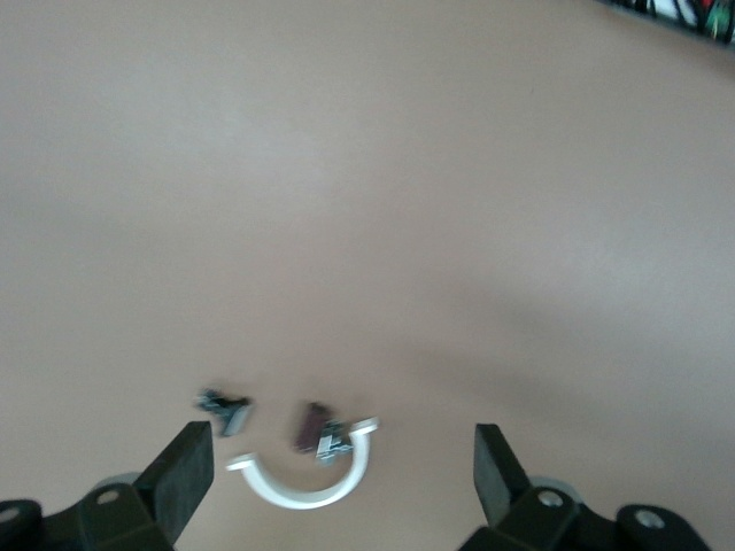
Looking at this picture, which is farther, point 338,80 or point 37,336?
point 37,336

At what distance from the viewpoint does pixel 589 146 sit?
1.768ft

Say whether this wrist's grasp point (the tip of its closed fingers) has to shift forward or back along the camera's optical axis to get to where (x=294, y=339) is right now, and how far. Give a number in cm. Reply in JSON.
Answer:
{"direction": "forward", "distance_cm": 41.7}

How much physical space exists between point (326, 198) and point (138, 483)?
46.5cm

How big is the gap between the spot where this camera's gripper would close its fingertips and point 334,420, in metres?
0.448

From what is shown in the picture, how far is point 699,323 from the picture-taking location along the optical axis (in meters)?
0.567

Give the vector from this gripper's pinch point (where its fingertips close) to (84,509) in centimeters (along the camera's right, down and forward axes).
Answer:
(-5.6, -1.0, -6.3)

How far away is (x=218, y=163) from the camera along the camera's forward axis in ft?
1.809

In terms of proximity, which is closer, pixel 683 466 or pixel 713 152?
pixel 713 152

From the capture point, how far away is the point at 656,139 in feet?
1.759

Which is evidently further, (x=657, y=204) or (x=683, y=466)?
(x=683, y=466)

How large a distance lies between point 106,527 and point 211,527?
62.8 cm

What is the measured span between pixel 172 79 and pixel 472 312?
47.0 centimetres

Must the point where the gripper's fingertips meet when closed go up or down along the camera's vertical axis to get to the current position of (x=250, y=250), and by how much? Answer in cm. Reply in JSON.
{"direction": "up", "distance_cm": 10.0}

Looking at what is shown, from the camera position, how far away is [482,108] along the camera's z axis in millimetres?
535

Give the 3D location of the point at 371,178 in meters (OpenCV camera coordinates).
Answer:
(0.000, -0.126, 0.550)

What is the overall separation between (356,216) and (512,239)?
0.198 m

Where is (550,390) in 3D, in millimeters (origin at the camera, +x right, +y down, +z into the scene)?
(237, 146, 584)

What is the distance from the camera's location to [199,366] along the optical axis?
0.589 meters

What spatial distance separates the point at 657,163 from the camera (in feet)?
1.772

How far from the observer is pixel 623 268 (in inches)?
22.02

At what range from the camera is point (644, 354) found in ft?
1.885

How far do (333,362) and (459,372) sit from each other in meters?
0.166

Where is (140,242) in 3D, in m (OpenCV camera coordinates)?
(-0.295, -0.048, 0.568)

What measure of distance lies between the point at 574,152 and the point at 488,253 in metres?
0.160
